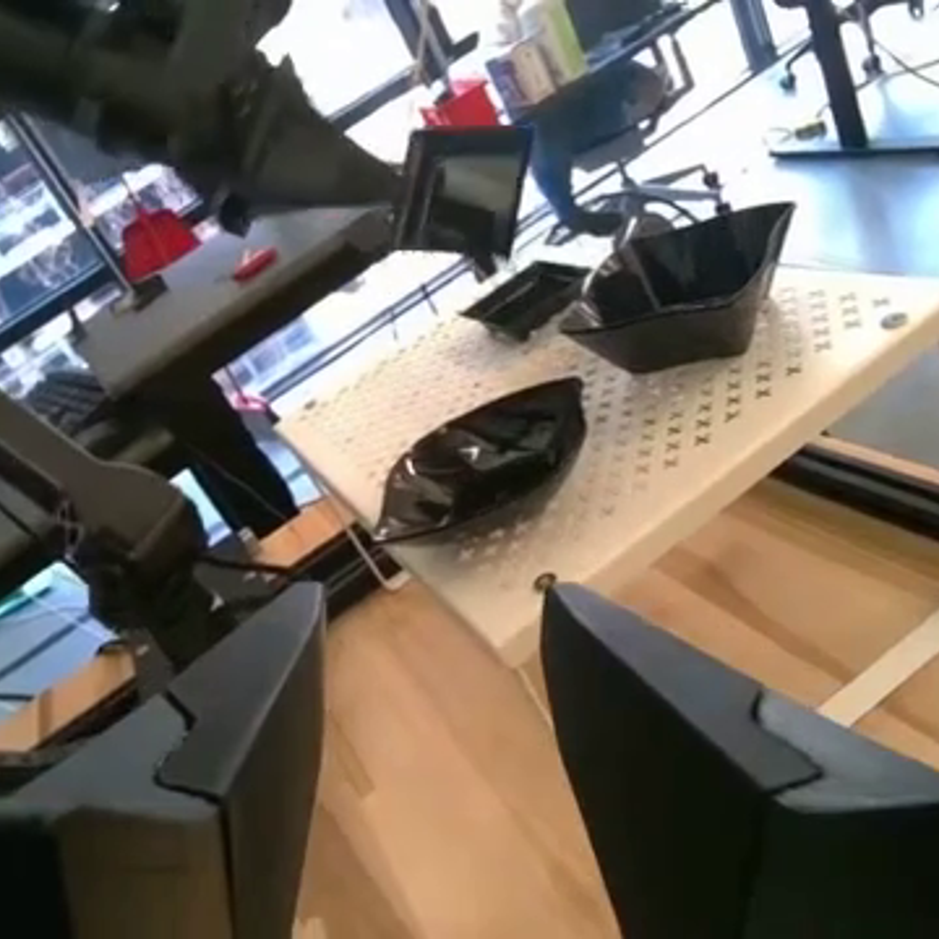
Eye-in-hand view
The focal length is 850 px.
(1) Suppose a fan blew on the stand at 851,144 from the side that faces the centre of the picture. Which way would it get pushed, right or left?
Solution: right
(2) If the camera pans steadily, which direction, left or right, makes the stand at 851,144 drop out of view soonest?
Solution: left
